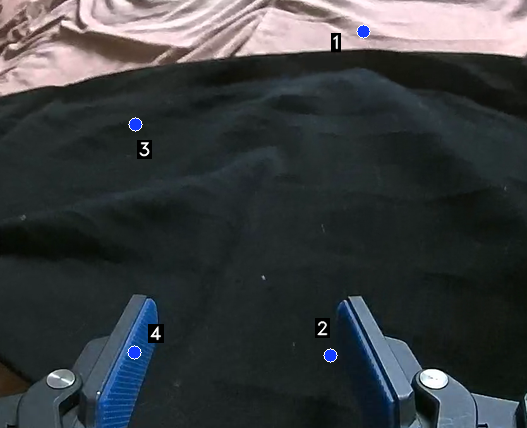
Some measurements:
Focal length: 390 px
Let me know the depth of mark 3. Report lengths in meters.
0.291

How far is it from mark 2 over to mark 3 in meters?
0.228

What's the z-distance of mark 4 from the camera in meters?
0.095

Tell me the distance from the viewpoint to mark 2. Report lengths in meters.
0.146

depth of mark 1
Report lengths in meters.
0.342

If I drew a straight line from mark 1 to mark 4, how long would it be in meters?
0.348

